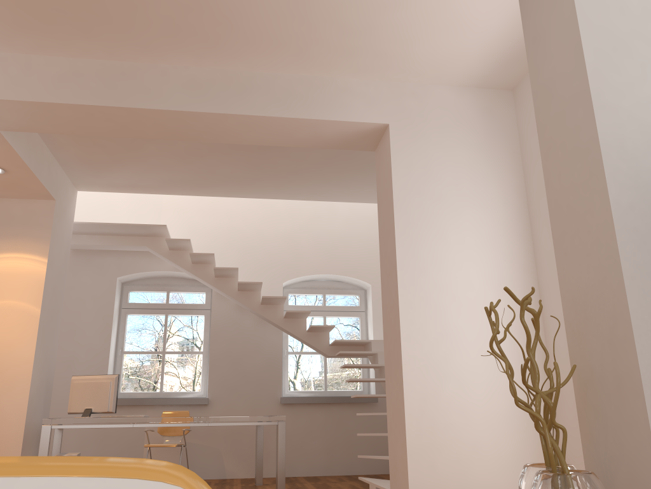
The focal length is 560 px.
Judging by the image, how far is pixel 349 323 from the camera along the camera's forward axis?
1023 cm

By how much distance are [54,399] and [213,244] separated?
9.40 ft

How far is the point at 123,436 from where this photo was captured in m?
7.22

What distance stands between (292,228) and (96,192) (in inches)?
113

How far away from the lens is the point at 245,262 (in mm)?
8133

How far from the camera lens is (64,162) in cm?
609

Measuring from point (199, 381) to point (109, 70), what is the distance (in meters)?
6.36

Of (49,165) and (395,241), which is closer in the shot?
(395,241)

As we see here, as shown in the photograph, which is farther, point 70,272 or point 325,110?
point 70,272

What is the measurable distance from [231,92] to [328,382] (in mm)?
6546

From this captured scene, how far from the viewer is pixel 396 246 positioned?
4.29 metres

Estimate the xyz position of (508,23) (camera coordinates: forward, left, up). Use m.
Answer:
(4.05, -1.31, 1.58)

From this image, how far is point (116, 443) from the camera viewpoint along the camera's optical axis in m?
7.18

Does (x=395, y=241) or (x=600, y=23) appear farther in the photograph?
(x=395, y=241)

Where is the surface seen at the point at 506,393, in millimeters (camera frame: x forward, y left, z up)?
(4073, -1307, -1072)

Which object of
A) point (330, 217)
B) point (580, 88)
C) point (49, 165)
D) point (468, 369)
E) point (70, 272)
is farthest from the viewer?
point (330, 217)

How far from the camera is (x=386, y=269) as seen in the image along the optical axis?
4551 mm

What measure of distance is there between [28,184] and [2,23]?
2.04m

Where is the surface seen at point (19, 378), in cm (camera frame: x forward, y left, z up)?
(548, 298, -130)

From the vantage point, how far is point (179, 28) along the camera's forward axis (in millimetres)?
4055

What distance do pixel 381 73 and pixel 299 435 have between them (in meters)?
4.98

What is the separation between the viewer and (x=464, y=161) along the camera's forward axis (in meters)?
4.60

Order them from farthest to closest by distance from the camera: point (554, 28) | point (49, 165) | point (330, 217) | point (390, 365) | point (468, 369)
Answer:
1. point (330, 217)
2. point (49, 165)
3. point (390, 365)
4. point (468, 369)
5. point (554, 28)
